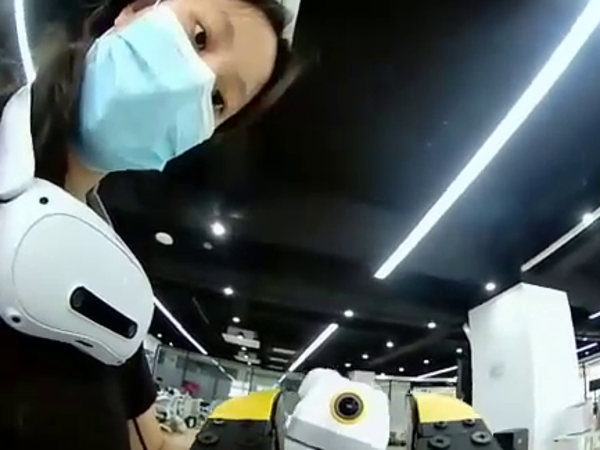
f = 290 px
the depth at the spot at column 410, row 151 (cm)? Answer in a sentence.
The range from the camera to the spot at column 410, row 151 is 211.3 centimeters.
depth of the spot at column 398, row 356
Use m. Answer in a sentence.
The range from the camera to the spot at column 398, row 356 is 4.441 meters.
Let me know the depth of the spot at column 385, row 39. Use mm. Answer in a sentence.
The spot at column 385, row 39 is at a depth of 1505 millimeters.
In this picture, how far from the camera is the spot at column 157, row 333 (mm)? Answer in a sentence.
The distance from the camera to the spot at column 157, row 333 is 5172 millimeters.
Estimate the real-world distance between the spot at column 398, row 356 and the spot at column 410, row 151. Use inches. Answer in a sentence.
The straight-line distance between the spot at column 398, row 356 and the spot at column 410, row 151 is 148.0 inches.
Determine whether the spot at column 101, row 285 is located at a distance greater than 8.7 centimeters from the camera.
Yes
